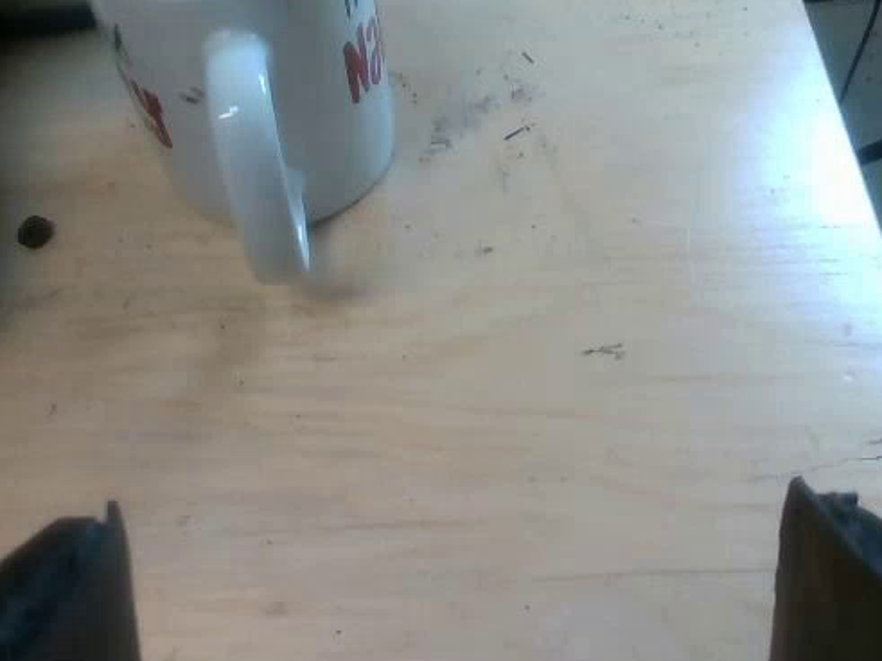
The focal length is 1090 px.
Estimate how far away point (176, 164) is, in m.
0.346
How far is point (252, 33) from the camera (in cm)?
29.1
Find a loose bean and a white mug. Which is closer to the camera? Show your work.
Loose bean: at (33, 232), depth ~ 36.8 cm
White mug: at (243, 56), depth ~ 28.8 cm
Comparison: 28.8 < 36.8
Closer to the camera: white mug
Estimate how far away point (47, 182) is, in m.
0.380
